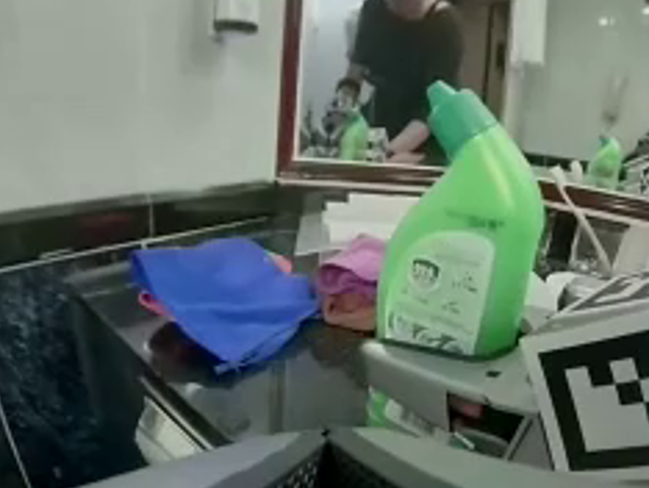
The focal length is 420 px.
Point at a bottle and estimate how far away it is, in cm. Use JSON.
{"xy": [461, 237], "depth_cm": 20.9}
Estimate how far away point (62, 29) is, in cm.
41.1
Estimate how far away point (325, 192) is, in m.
0.704
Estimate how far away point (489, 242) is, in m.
0.202
